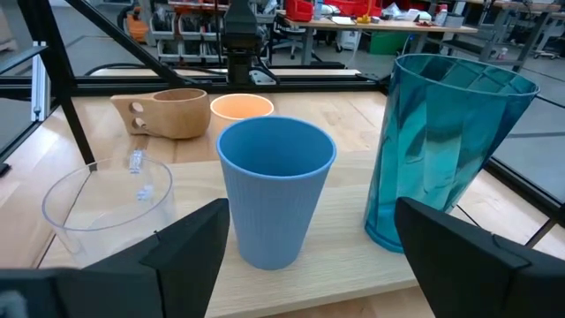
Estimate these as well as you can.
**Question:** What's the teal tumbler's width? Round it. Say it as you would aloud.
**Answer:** Eight centimetres.

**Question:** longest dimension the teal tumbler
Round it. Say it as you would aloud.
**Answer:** Sixteen centimetres.

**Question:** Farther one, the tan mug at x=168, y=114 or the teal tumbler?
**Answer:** The tan mug.

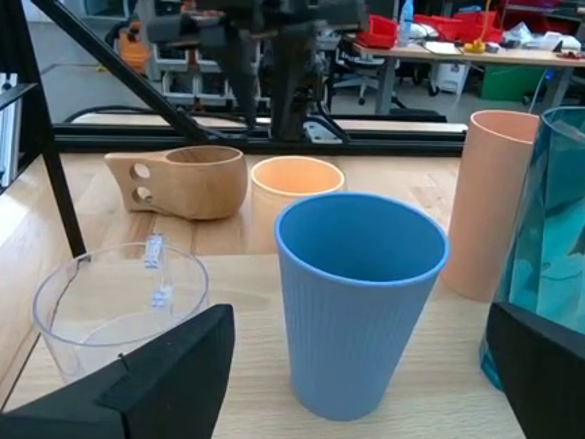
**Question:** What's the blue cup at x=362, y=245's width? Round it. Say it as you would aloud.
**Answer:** Seven centimetres.

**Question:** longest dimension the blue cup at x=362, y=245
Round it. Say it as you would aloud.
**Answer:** Twelve centimetres.

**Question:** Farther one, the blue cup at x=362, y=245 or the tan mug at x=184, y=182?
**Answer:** The tan mug.

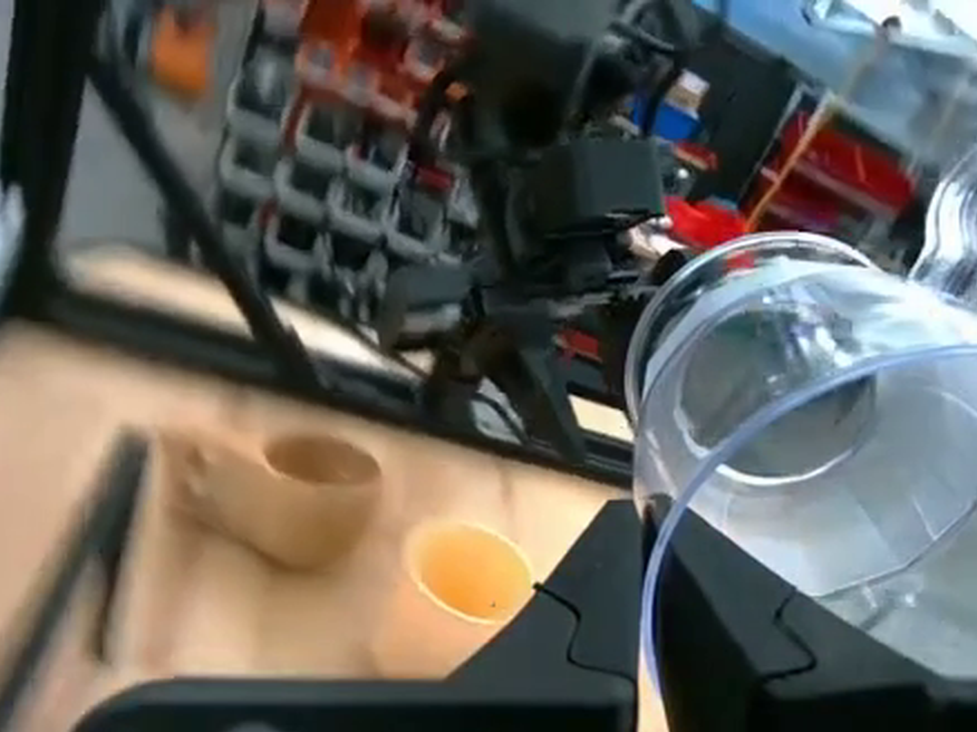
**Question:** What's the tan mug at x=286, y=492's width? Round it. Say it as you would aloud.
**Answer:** Eight centimetres.

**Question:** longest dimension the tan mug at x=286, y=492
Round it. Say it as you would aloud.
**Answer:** Thirteen centimetres.

